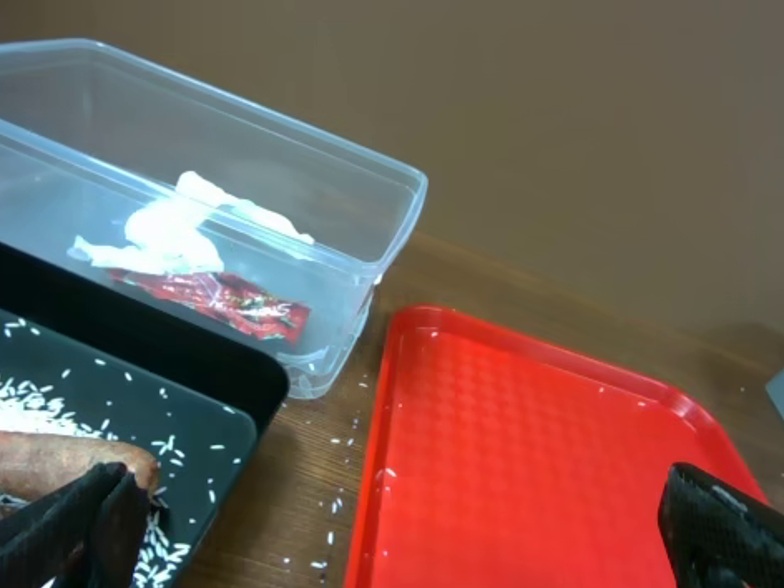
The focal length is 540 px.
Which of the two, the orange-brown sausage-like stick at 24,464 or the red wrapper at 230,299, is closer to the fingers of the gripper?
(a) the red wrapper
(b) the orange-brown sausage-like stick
(b)
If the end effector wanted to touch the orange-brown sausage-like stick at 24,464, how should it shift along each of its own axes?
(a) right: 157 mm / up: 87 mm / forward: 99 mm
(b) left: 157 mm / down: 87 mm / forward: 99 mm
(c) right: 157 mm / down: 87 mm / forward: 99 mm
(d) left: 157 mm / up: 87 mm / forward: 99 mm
(b)
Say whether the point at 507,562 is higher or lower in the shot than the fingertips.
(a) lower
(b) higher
(a)
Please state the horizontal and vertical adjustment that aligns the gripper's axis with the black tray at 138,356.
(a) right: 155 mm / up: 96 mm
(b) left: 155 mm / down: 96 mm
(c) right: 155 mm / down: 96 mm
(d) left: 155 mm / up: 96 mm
(b)
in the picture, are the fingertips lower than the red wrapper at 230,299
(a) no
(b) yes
(b)
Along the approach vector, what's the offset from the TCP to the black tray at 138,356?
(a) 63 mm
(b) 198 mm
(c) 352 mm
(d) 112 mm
(b)
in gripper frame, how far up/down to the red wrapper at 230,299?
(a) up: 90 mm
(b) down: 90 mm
(b)
